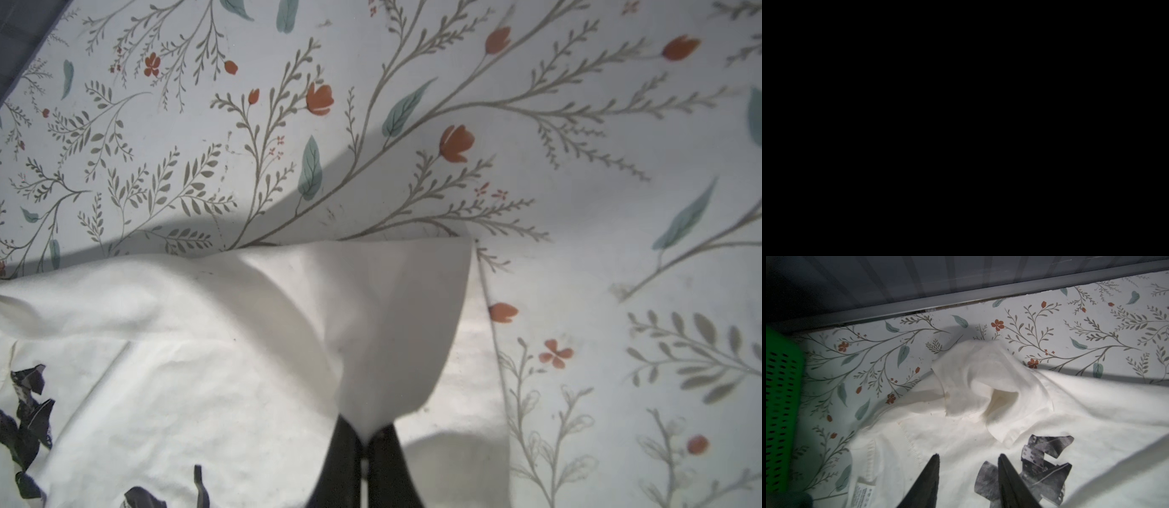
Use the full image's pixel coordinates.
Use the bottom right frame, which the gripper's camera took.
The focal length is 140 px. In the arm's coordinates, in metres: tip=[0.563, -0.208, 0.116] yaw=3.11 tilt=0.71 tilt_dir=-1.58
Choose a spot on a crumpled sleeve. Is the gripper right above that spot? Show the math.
Crumpled sleeve: at (975, 382)
Going straight down, the gripper lands at: (968, 442)
Error right in the image: about 0.009 m
Error up in the image: about 0.063 m
Image right, in the arm's axes = (cos(yaw), sin(yaw)) = (cos(3.11), sin(3.11)) = (-1.000, 0.032)
Image up, in the arm's axes = (-sin(yaw), cos(yaw)) = (-0.032, -1.000)
Move = error right * image right + error up * image up = 0.009 * (-1.000, 0.032) + 0.063 * (-0.032, -1.000) = (-0.011, -0.063) m
Target = tip + move = (0.563, -0.208) + (-0.011, -0.063) = (0.552, -0.271) m
Distance to move = sqrt((-0.011)^2 + (-0.063)^2) = 0.064 m
Lined up (within 0.02 m)? 0.064 >= 0.02, so no
